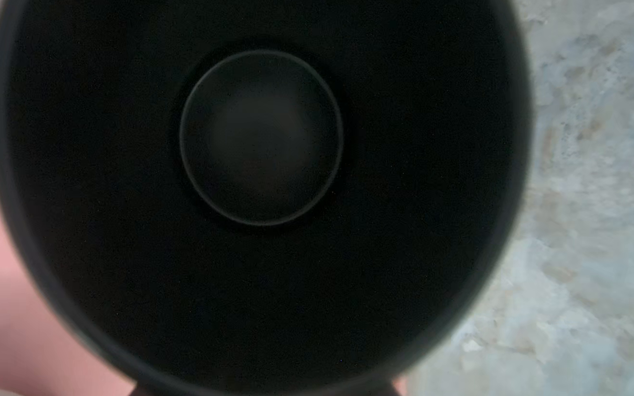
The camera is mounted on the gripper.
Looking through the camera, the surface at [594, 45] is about 16.3 centimetres away.
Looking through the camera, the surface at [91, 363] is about 14.8 centimetres away.
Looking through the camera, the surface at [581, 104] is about 16.6 centimetres away.
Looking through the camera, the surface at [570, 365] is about 18.7 centimetres away.
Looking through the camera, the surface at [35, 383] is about 14.6 centimetres away.
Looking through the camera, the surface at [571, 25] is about 16.0 centimetres away.
